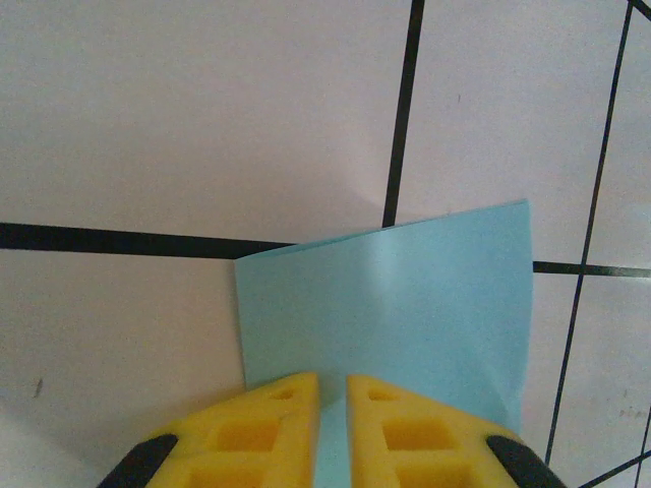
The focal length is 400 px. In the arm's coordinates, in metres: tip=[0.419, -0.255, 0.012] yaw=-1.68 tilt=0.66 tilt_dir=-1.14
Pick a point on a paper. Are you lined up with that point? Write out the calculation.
Paper: pixel (419, 305)
Going straight down, the gripper lands at: (324, 389)
Error right in the picture ≈ 0.030 m
Error up in the picture ≈ 0.015 m
Picture right, in the arm's axes = (cos(yaw), sin(yaw)) = (cos(-1.68), sin(-1.68)) = (-0.109, -0.994)
Picture up, in the arm's axes = (-sin(yaw), cos(yaw)) = (0.994, -0.109)
Move = error right * picture right + error up * picture up = 0.030 * (-0.109, -0.994) + 0.015 * (0.994, -0.109) = (0.012, -0.031) m
Goal = tip + move = (0.419, -0.255) + (0.012, -0.031) = (0.431, -0.286) m
Length of the move = sqrt(0.012^2 + (-0.031)^2) = 0.033 m
Lined up (within 0.02 m)? 0.033 >= 0.02, so no
